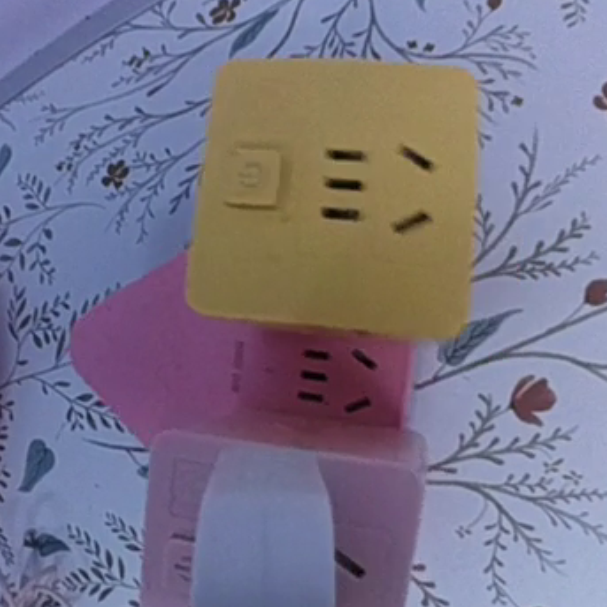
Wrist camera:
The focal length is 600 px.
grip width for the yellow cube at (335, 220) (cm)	5.7
